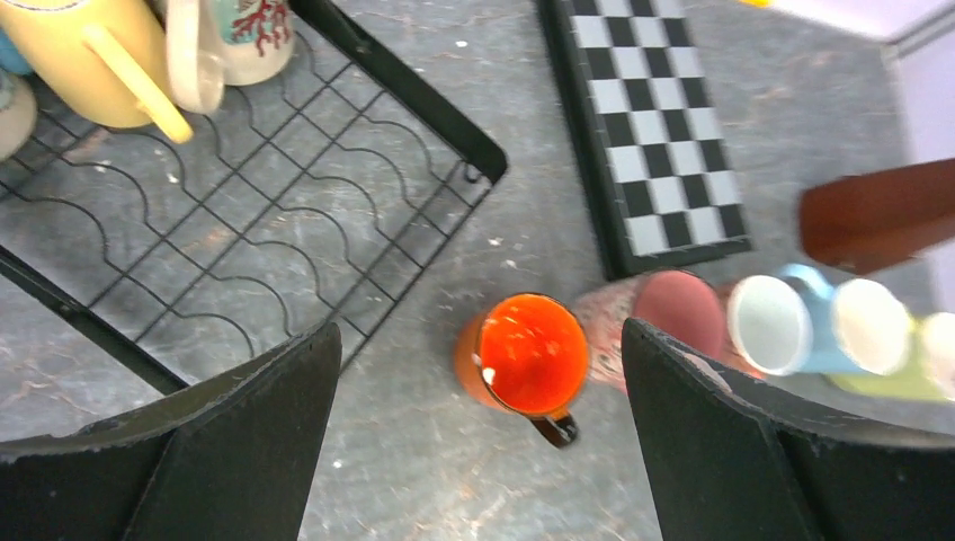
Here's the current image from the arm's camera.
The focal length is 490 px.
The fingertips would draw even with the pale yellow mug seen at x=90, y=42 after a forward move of 0.20 m.
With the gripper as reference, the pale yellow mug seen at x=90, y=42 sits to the left.
